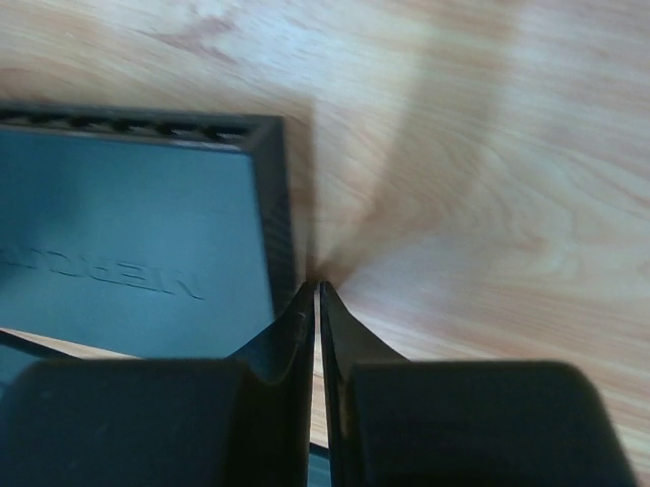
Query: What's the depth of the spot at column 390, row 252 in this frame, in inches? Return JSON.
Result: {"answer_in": 5}
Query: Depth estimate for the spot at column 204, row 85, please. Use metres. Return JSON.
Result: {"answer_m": 0.11}
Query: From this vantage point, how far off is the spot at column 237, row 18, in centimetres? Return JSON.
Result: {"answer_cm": 10}
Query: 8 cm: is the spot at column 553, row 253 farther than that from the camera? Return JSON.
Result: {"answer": true}
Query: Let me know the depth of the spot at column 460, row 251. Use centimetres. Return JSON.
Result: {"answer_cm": 12}
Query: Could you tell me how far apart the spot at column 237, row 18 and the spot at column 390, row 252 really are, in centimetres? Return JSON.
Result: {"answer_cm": 8}
